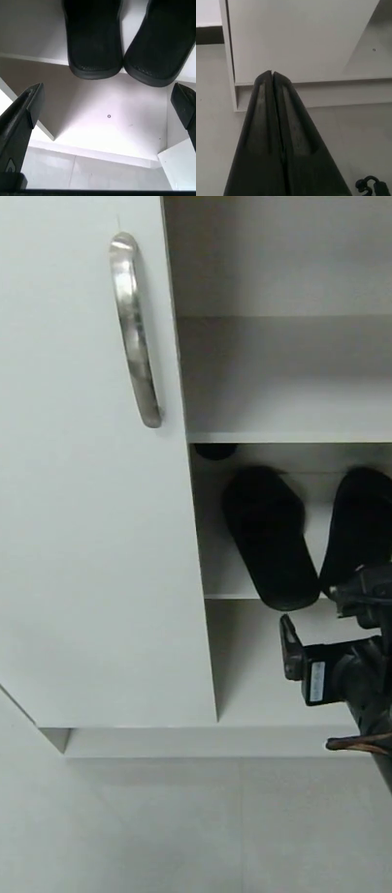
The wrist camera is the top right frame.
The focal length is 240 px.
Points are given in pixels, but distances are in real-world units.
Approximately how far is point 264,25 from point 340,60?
8.45 inches

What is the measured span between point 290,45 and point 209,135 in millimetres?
353

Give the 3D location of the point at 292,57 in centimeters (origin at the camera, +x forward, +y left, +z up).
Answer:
(53.8, 0.6, 9.0)

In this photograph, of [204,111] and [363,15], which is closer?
[363,15]

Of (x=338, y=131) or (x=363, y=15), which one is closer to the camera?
(x=363, y=15)

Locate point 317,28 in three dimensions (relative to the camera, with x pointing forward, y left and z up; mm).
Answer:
(484, -44, 135)

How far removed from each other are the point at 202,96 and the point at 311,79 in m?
0.339

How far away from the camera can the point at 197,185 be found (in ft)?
1.940

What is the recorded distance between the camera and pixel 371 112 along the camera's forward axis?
31.53 inches

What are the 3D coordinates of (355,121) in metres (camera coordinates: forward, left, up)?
(0.776, -0.178, -0.069)

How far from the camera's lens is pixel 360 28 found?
507 mm

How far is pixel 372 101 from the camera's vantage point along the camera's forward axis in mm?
794

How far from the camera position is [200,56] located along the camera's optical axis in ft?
2.568

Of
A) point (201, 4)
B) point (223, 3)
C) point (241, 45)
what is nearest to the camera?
point (223, 3)

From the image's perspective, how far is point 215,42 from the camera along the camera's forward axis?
80.1cm

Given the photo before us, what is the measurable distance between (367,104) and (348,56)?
0.282 meters

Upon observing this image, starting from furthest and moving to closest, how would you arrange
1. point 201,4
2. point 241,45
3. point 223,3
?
point 201,4 > point 241,45 > point 223,3

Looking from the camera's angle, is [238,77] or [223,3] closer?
[223,3]

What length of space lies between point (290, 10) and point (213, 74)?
1.384 ft

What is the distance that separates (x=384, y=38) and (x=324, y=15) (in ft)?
1.108

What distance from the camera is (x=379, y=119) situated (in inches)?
31.25

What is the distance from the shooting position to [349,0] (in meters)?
0.442

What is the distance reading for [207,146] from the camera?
25.44 inches
